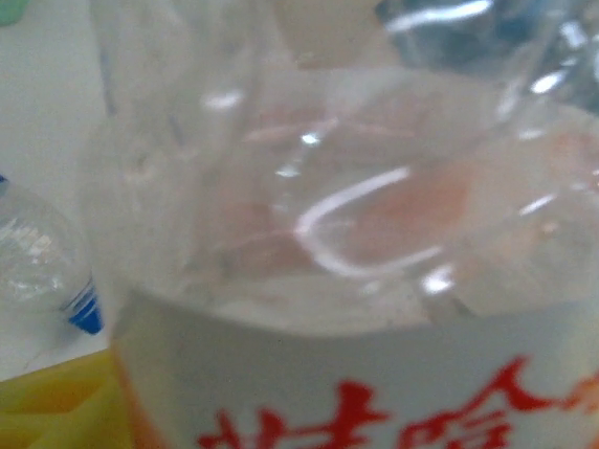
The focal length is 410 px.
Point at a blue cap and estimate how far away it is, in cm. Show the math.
Position in the image: (82, 310)
Edges: (76, 296), (102, 321)
Apparent size = sqrt((102 - 76)**2 + (321 - 296)**2) = 36 px
Real size ~ 2.2 cm
Distance = focal length * real size / apparent size = 410 * 2.2 / 36 = 25.1 cm
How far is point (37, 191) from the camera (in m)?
0.287
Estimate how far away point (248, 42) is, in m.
0.251
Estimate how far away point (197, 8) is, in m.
0.260
